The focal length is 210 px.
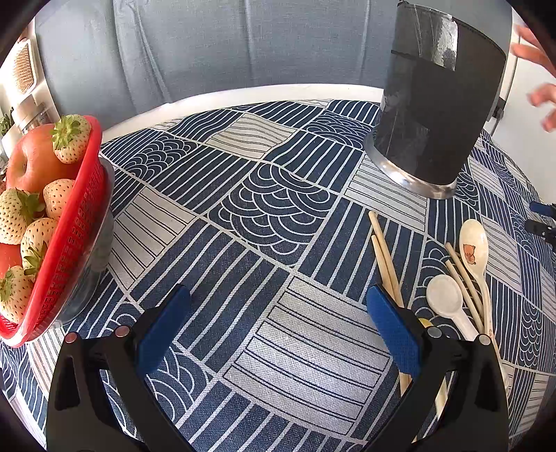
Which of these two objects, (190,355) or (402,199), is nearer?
(190,355)

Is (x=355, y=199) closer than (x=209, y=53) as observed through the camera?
Yes

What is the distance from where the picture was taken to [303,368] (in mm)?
90

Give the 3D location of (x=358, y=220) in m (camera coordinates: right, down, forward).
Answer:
(0.057, -0.004, 0.144)

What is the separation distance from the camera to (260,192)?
0.159m

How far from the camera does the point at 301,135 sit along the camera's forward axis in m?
0.211

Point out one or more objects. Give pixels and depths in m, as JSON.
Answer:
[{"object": "white spoon", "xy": [447, 301], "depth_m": 0.103}, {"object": "tall black utensil cup", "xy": [434, 108], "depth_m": 0.115}]

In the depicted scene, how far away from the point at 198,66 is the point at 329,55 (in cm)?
21.4

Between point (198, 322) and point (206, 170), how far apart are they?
0.128m

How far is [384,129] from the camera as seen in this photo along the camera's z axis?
0.148 meters

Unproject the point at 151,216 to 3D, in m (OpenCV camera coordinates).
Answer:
(-0.099, -0.008, 0.147)

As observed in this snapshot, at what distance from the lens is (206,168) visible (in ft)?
0.586

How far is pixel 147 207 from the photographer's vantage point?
5.98 inches

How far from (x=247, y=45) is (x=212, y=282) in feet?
1.080

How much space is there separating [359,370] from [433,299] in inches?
2.62

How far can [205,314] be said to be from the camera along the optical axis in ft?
0.348

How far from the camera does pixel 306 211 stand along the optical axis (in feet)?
0.487

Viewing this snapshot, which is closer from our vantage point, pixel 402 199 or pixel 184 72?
pixel 402 199
